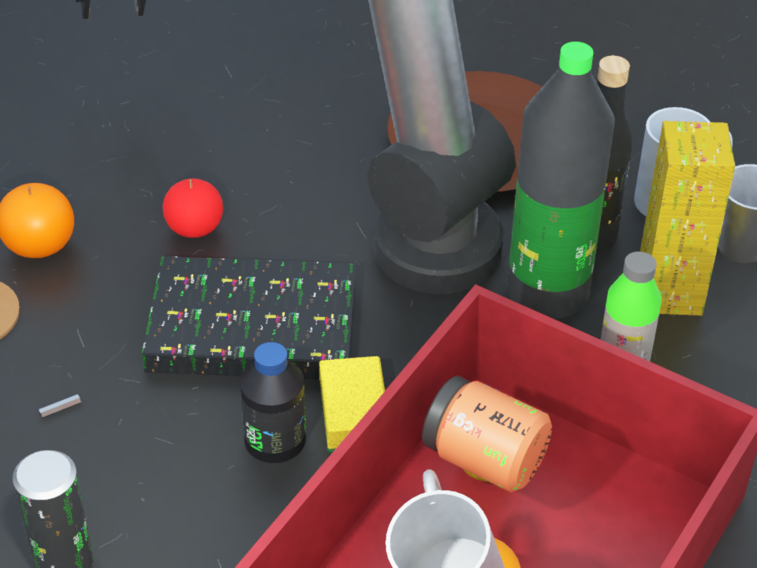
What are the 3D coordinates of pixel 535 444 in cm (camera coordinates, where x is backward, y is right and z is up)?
(-139.6, 13.7, -14.1)

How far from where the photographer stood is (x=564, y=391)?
153.5 cm

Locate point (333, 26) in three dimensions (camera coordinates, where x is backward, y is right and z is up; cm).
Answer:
(-202.9, -5.8, 32.9)

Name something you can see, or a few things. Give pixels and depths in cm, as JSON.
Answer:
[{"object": "bottle", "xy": [560, 188], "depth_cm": 153.6}]

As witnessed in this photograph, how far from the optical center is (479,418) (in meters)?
1.394

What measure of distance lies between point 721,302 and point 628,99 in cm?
35.0

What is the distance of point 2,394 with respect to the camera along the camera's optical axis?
158.0 cm

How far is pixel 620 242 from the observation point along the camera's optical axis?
1.747 meters

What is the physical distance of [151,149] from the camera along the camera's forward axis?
1851mm

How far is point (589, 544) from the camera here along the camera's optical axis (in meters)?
1.454

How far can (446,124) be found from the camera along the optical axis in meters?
1.578

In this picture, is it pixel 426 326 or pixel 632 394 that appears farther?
pixel 426 326

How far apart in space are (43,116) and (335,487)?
28.55 inches

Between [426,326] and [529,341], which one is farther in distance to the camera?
[426,326]

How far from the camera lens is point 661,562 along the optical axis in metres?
1.440

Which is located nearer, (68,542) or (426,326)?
(68,542)

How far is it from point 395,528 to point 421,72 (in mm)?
481

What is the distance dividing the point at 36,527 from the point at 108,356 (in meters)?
0.295
